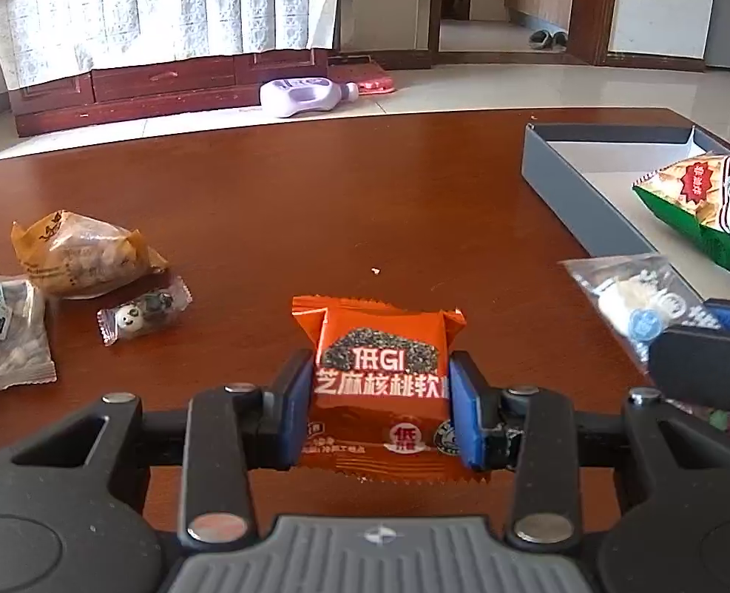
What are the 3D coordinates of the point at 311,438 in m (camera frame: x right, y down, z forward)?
(-0.013, 0.035, 0.133)

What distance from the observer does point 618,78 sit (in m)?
2.358

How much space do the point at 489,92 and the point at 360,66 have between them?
1.760 feet

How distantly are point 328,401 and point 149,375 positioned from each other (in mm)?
143

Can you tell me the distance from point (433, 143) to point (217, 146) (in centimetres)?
18.6

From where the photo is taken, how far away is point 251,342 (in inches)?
10.34

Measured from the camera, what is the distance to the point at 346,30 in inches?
84.51

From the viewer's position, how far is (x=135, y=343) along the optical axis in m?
0.257

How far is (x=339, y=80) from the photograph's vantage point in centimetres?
191.0

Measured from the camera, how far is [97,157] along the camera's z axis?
0.432 m

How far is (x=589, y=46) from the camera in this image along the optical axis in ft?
8.392

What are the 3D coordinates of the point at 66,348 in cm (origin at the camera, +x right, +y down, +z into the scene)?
(-15.2, 3.0, 25.1)

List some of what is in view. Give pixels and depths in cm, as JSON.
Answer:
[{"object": "small panda-print sweet", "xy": [143, 315], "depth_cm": 25.9}, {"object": "brown-orange packet", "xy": [85, 255], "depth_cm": 25.5}, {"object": "grey tray", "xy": [582, 194], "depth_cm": 31.8}, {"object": "orange packet", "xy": [380, 363], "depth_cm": 13.9}]

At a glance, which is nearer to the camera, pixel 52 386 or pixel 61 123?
pixel 52 386

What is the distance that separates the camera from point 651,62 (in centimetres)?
260.5

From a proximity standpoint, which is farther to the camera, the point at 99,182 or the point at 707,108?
the point at 707,108

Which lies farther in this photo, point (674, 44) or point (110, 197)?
point (674, 44)

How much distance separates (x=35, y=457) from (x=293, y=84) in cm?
185.5
